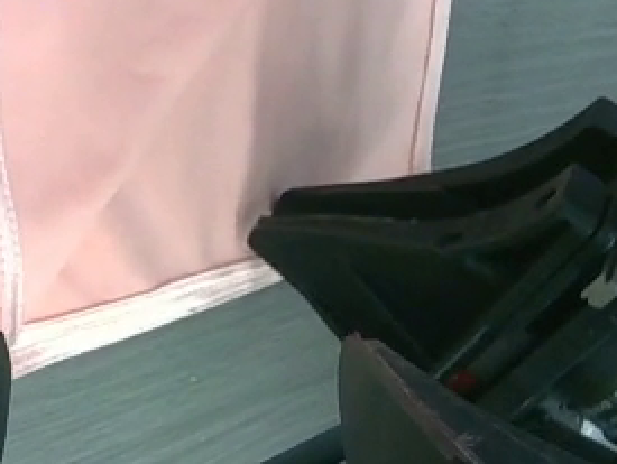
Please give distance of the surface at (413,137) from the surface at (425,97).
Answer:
18 mm
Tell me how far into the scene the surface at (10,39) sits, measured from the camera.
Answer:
That's 230 mm.
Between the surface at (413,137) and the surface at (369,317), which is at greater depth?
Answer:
I'd go with the surface at (413,137).
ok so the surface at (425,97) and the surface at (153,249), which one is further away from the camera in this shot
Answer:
the surface at (425,97)
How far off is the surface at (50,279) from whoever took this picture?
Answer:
I'd estimate 265 mm.
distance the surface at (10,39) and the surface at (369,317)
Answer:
Straight line: 152 mm.
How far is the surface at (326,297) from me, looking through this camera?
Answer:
Roughly 315 mm from the viewpoint.
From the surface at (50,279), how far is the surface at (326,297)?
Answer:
Just about 99 mm.
